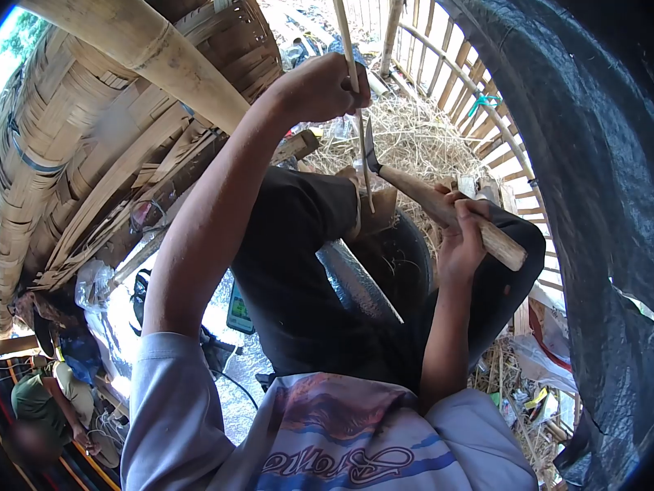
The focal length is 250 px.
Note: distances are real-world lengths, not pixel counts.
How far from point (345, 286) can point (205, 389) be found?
41.0cm

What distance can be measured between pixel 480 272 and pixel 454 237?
0.076 m

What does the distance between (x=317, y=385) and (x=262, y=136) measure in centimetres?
29.7

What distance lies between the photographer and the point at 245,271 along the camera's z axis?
10.41 inches

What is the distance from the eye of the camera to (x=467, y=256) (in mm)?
269

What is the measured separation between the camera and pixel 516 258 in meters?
0.230

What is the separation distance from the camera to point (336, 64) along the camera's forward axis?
0.193 metres

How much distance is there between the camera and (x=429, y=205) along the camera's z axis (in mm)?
315

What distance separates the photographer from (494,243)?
0.251 meters

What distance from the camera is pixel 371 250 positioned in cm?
81.0

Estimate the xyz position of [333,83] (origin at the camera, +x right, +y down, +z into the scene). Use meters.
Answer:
(0.006, -0.149, 0.197)

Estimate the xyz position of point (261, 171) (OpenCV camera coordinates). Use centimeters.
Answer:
(-5.7, -6.5, 21.0)

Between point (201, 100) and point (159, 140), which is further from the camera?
point (159, 140)

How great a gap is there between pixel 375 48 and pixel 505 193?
112.8cm

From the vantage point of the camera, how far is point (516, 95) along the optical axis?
0.424 metres

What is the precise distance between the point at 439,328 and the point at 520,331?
70.9cm

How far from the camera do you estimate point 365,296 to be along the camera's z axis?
55.7 centimetres

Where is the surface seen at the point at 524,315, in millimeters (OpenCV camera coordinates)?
(767, 275, 721)

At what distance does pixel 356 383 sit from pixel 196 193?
309 mm
